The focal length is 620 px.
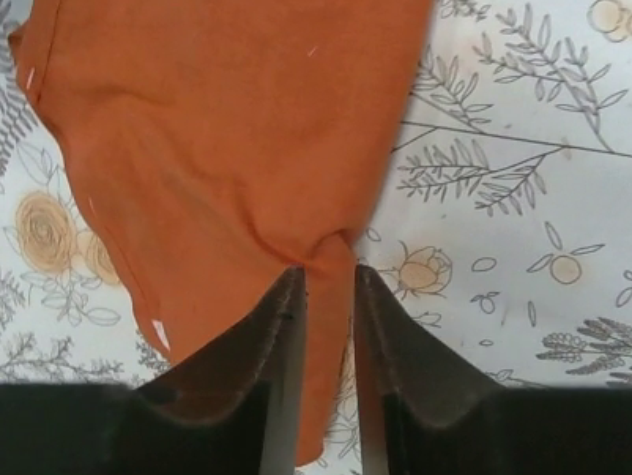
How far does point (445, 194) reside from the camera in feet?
0.671

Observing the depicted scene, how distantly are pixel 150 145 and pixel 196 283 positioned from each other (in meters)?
0.058

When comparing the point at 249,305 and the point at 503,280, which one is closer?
the point at 503,280

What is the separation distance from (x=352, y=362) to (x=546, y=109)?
11.5 cm

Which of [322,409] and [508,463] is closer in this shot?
[508,463]

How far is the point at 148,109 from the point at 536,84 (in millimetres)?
145

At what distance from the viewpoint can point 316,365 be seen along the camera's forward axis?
0.230 m

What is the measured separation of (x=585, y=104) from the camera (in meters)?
0.179

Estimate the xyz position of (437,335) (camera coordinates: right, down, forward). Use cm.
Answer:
(4.3, 3.4, 21.8)

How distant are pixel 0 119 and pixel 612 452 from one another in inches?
12.38

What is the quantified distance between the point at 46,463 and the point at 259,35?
0.193 meters

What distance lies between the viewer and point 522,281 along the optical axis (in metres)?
0.200

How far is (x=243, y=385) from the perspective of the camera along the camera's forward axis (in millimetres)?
80

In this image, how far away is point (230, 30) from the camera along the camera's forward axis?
214 millimetres

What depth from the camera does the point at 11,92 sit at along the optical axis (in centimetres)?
28.5

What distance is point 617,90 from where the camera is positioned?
0.174 m

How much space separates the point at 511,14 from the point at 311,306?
4.66 inches

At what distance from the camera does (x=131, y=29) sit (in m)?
0.235

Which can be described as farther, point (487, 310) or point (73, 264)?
point (73, 264)

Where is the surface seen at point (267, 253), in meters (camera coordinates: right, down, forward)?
(-0.018, 0.006, 0.230)

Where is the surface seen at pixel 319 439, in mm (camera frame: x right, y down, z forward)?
(1, 77, 241)

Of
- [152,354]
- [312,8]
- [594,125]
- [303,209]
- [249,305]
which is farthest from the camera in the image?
[152,354]

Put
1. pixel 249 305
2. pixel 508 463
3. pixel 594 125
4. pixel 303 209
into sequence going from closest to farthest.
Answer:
1. pixel 508 463
2. pixel 594 125
3. pixel 303 209
4. pixel 249 305
